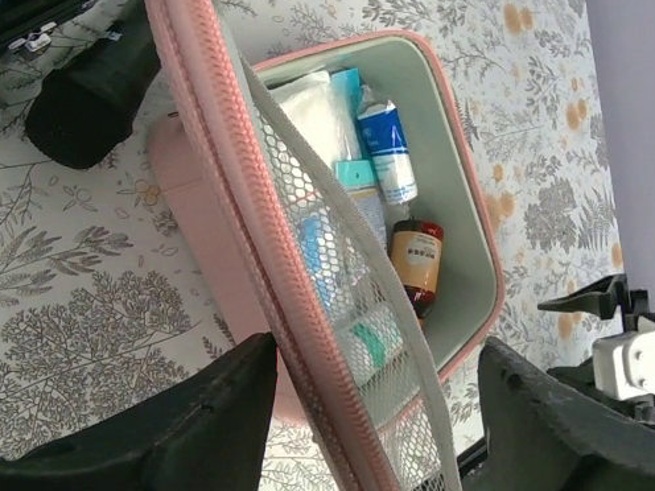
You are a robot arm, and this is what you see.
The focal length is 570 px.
1. If a grayscale depth render shows close things white and distant things black, which would be whiter, the bottle near (419, 235) or the medicine kit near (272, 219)?
the medicine kit
2. First claim: the bottle near (419, 235) is nearer the camera than the medicine kit. Second claim: the medicine kit is nearer the camera than the bottle near (419, 235). Which is true, the second claim or the first claim?
the second claim
3. If the image is given a quarter turn clockwise, would the bottle near (419, 235) end up above or below the medicine kit?
below
4. Putting the medicine kit and the bottle near (419, 235) in a lunchbox without changing their sideways order in the image, on which side does the medicine kit end up: right or left?
left
